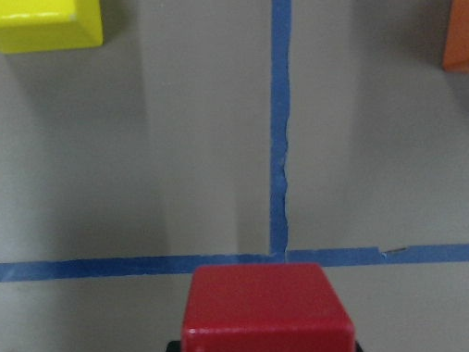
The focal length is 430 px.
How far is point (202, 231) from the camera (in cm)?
22.3
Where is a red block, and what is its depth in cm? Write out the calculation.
Pixel: (268, 344)
Endpoints: (182, 346), (354, 346)
Span in pixels = 354 - 182 = 172 px
Physical span ≈ 5.0 cm
Distance from the camera = focal length × physical span / span in pixels = 430 × 5.0 / 172 = 12.5 cm
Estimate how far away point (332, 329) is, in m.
0.12
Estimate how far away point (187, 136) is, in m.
0.22
